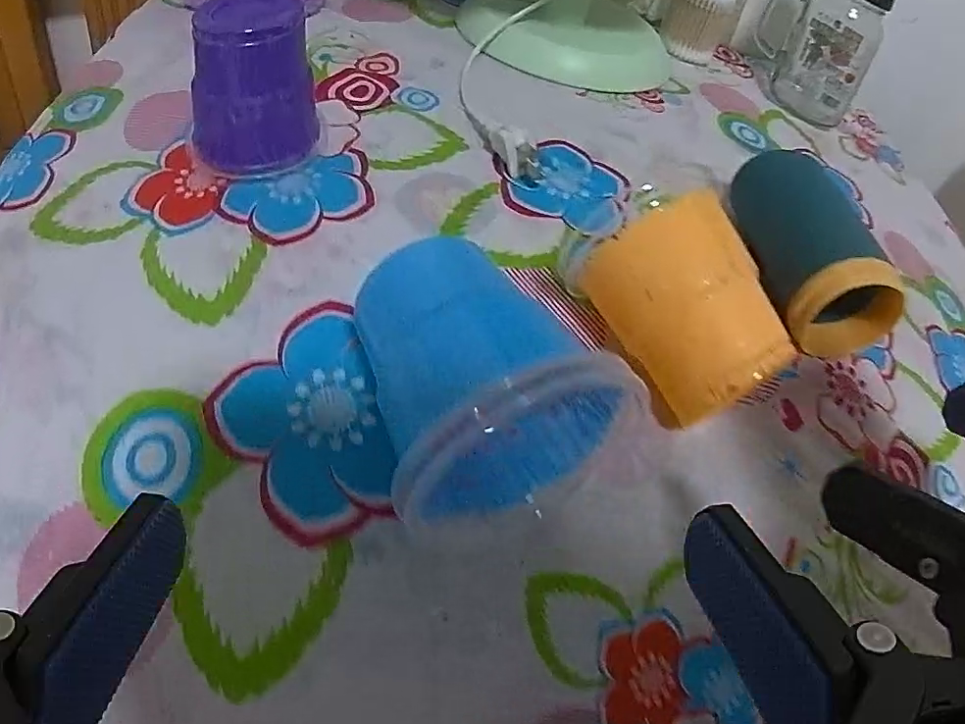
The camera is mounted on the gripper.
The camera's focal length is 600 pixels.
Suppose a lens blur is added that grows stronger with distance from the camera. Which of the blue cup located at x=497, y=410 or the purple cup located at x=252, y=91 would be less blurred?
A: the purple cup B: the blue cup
B
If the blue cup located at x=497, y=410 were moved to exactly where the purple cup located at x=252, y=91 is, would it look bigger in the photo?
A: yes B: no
B
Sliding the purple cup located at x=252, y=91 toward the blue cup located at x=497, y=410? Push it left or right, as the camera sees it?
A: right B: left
A
